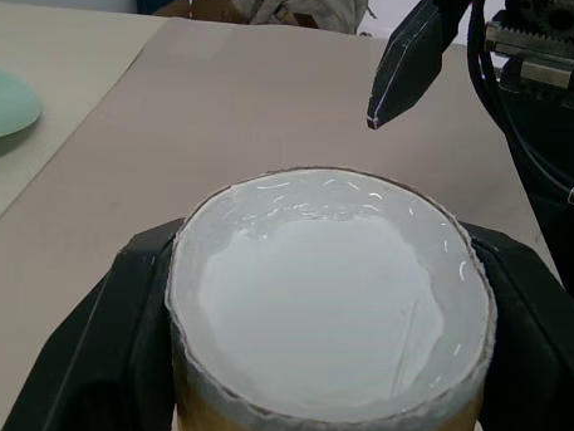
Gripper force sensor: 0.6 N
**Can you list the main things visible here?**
Round white-topped object, dark gripper fingers, table, cables, pale green object

**What's the camera's distance to point <298, 16> (centimeters)? Roughly is fine.**
~122 centimeters

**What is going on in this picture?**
A dark gripper holds a round object with a shiny white top above a table, with another dark mechanical part and some cables at the upper right.

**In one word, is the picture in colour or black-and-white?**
Colour

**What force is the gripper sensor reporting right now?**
The gripper force sensor reads 0.6 N.

**Estimate the camera's range to the held cup at pixel <330, 316>. In centimeters, please. Roughly is fine.**
~7 centimeters

